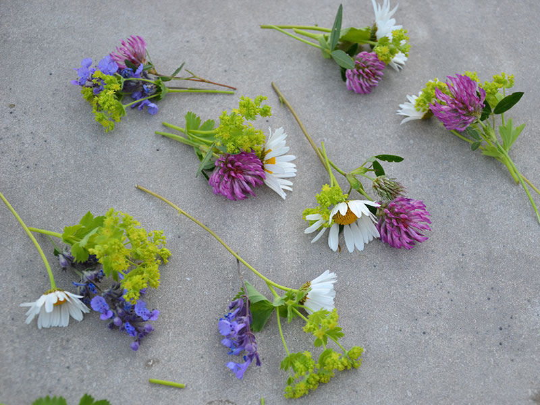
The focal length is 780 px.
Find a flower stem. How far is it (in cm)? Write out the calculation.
Pixel: (217, 237)
Edges: (137, 185), (296, 290)
Apparent size = √((296 − 137)² + (290 − 185)²) = 191 px
True size ≈ 10.5 cm
Distance = focal length × true size ÷ apparent size = 780 × 10.5 ÷ 191 = 42.9 cm
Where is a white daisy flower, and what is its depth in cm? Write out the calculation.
Pixel: (278, 163)
Edges: (275, 129), (283, 199)
Apparent size = √((283 − 275)² + (199 − 129)²) = 70 px
True size ≈ 4.1 cm
Distance = focal length × true size ÷ apparent size = 780 × 4.1 ÷ 70 = 45.7 cm
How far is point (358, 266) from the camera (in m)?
0.438
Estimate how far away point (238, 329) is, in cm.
39.7
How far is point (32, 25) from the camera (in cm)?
50.3
